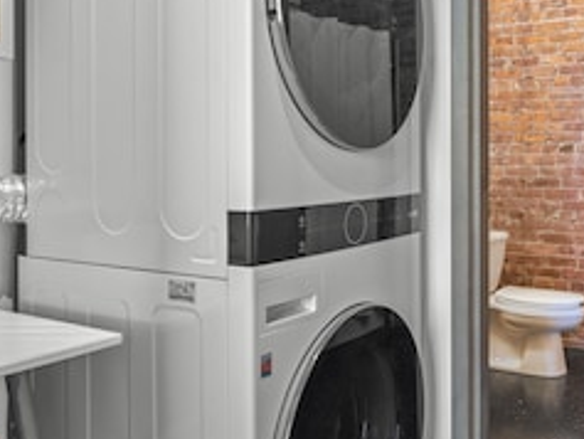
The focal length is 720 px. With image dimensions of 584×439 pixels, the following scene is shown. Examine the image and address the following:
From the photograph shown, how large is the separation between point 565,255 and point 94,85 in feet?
11.2

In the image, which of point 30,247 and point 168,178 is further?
point 30,247

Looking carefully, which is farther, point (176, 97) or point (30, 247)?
point (30, 247)

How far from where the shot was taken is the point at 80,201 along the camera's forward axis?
1.71 meters

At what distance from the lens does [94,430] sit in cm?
171

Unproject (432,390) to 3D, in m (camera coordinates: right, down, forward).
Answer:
(0.41, 0.48, 2.07)

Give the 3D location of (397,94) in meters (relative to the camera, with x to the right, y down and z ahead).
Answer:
(0.28, -0.32, 1.81)

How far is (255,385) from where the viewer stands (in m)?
1.42

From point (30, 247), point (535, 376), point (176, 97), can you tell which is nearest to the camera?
point (176, 97)

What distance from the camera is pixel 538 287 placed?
14.5ft

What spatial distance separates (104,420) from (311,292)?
1.82ft

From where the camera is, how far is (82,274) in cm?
171

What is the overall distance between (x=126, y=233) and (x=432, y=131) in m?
0.89

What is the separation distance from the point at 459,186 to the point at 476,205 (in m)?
0.07

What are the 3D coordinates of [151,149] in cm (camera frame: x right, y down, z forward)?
(-29, -15, 155)

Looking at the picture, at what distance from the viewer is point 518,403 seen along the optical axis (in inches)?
137

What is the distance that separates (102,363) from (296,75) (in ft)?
2.53

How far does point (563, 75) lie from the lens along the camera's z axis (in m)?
4.17

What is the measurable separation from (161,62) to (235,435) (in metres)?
0.76

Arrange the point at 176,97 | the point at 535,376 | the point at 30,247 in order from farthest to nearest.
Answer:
1. the point at 535,376
2. the point at 30,247
3. the point at 176,97

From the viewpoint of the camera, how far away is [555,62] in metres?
4.18

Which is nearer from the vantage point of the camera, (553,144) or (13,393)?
(13,393)

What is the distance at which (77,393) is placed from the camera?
1.75 meters
